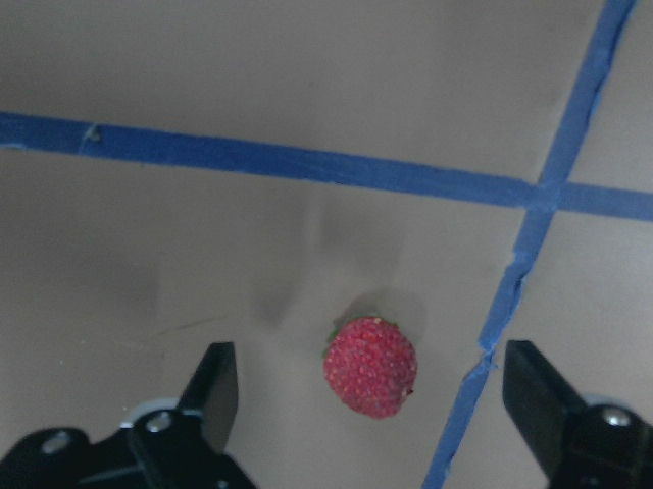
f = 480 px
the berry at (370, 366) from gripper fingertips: 1.1 cm
